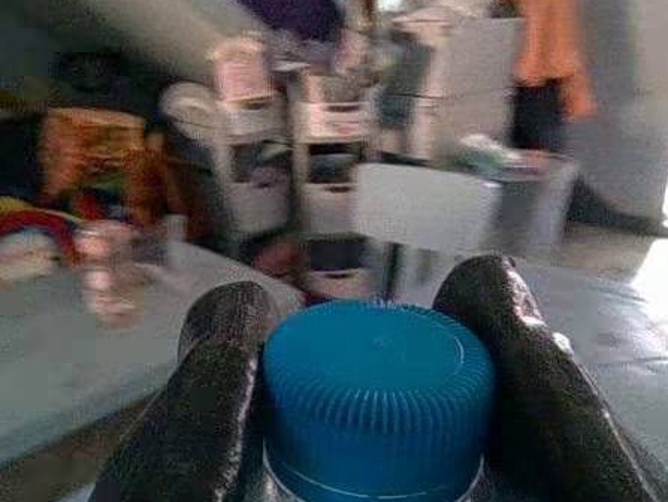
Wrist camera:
**i need the depth for the blue cap located at column 374, row 404
(1) 0.108 metres (2) 0.067 metres (3) 0.041 metres**
(2) 0.067 metres

**Estimate the distance from the camera to the point at column 108, row 236.
(1) 3.679 metres (2) 1.911 metres (3) 7.083 metres (4) 0.992 metres**
(4) 0.992 metres

**Is the point at column 638, row 471 out past 0.12 metres from the camera?
(1) No (2) Yes**
(1) No

**The point at column 480, row 357: less than 0.032 metres from camera?
(1) Yes (2) No**
(2) No

**Range to the point at column 97, row 332?
(1) 0.297 metres (2) 1.027 metres (3) 0.552 metres**
(2) 1.027 metres

